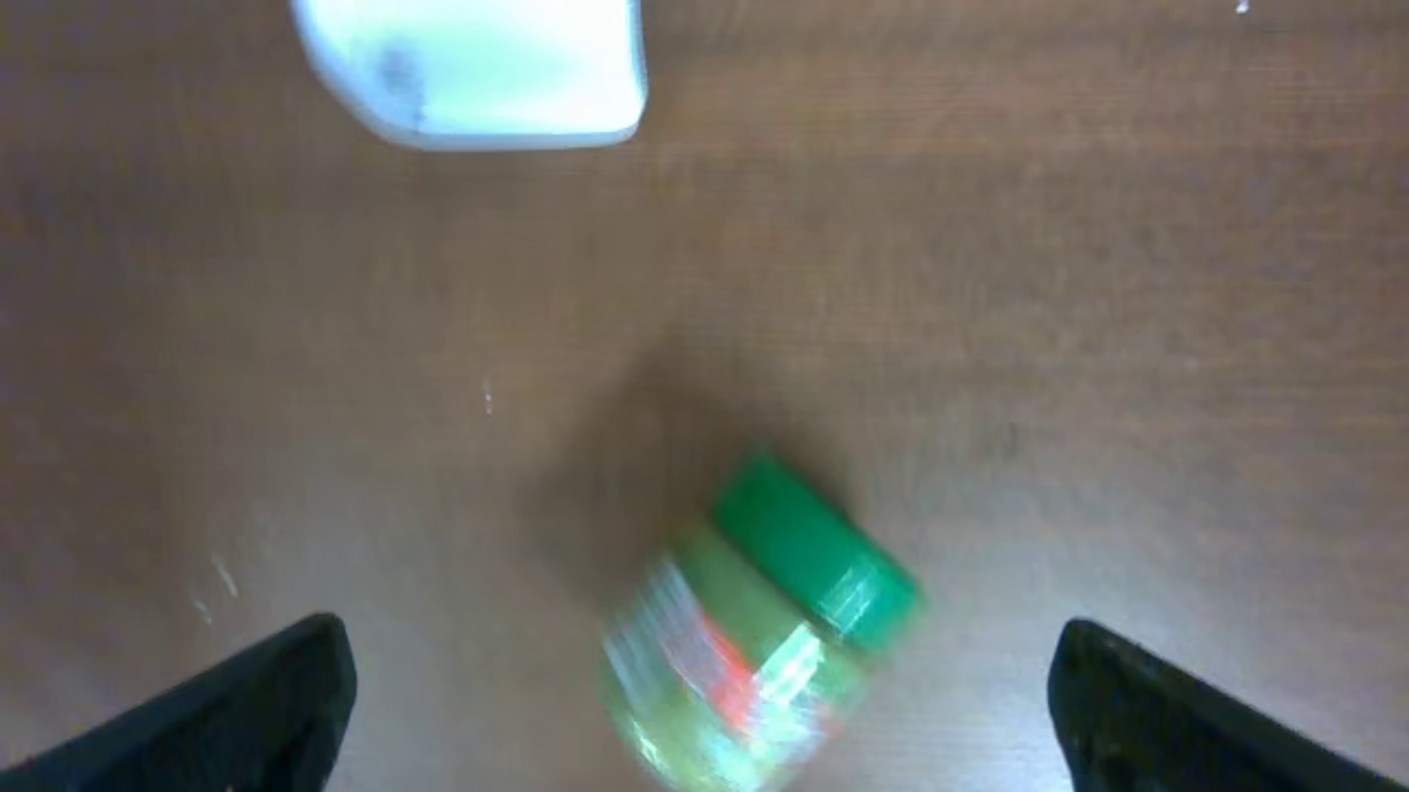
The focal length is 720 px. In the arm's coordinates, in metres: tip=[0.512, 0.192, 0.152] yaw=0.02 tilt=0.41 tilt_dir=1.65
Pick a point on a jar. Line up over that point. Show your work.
Jar: at (760, 623)
Spot straight below the gripper: (711, 484)
Gap right in the picture ~ 0.014 m
Gap up in the picture ~ -0.031 m
Picture right, in the arm's axes = (cos(yaw), sin(yaw)) = (cos(0.02), sin(0.02)) = (1.000, 0.020)
Picture up, in the arm's axes = (-sin(yaw), cos(yaw)) = (-0.020, 1.000)
Move = gap right * picture right + gap up * picture up = 0.014 * (1.000, 0.020) + (-0.031) * (-0.020, 1.000) = (0.015, -0.031) m
Target = tip + move = (0.512, 0.192) + (0.015, -0.031) = (0.527, 0.161) m
Length of the move = sqrt(0.015**2 + (-0.031)**2) = 0.034 m
Lined up before moving (within 0.02 m)? 0.034 >= 0.02, so no
